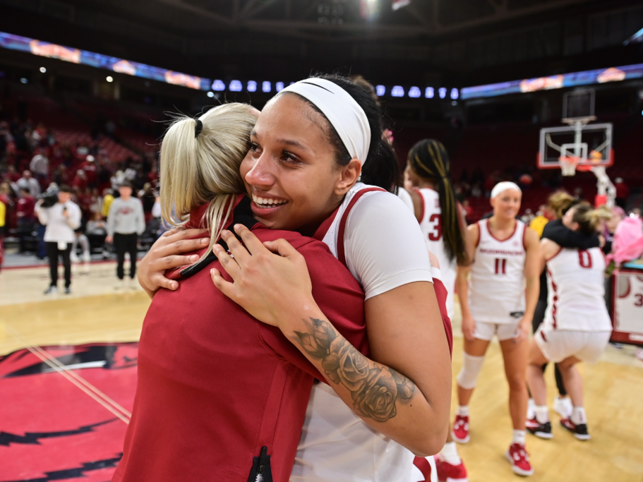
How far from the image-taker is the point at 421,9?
2358cm

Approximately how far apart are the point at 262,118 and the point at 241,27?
25.6 metres

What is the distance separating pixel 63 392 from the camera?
3.45 metres

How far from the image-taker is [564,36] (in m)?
22.2

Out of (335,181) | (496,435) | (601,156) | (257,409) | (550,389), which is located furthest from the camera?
(601,156)

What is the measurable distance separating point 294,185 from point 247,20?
2559 centimetres

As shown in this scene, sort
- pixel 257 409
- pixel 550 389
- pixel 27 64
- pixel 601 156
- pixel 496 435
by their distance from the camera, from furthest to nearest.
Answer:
pixel 27 64 → pixel 601 156 → pixel 550 389 → pixel 496 435 → pixel 257 409

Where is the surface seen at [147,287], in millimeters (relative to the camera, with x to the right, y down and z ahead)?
(-482, 129, 1254)

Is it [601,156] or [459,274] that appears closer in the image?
[459,274]

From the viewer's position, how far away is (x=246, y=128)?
4.06ft

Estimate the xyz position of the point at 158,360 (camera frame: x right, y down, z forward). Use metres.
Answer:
(-0.33, 0.24, 0.91)

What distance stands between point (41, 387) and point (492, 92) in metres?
24.9

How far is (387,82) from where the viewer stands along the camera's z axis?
24.3 metres

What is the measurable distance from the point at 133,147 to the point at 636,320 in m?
20.7

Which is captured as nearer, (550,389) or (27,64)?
(550,389)

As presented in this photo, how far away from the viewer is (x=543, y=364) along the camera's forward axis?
11.6 feet

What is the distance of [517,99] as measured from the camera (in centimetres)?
2407

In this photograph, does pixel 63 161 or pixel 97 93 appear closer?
pixel 63 161

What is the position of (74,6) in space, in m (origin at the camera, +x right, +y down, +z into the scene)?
(-11.43, -10.84, 20.90)

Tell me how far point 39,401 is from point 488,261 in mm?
3401

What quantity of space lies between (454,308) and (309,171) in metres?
6.82

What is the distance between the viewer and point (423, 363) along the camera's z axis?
0.87 m

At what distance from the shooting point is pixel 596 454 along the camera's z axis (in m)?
3.14
